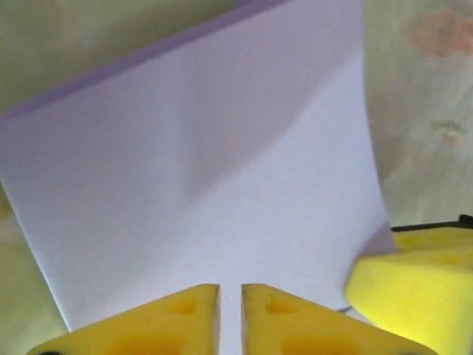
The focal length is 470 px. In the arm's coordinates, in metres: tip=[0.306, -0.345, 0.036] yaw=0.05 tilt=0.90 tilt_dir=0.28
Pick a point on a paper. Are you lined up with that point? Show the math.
Paper: at (210, 160)
Spot straight below the gripper: (172, 247)
Gap right in the picture ≈ 0.013 m
Gap up in the picture ≈ 0.017 m
Picture right, in the arm's axes = (cos(yaw), sin(yaw)) = (cos(0.05), sin(0.05)) = (0.999, 0.050)
Picture up, in the arm's axes = (-sin(yaw), cos(yaw)) = (-0.050, 0.999)
Move = gap right × picture right + gap up × picture up = 0.013 × (0.999, 0.050) + 0.017 × (-0.050, 0.999) = (0.012, 0.018) m
New position = tip + move = (0.306, -0.345) + (0.012, 0.018) = (0.318, -0.327) m
Distance to move = √(0.012² + 0.018²) = 0.022 m
Lined up (within 0.02 m)? 0.022 ≥ 0.02, so no
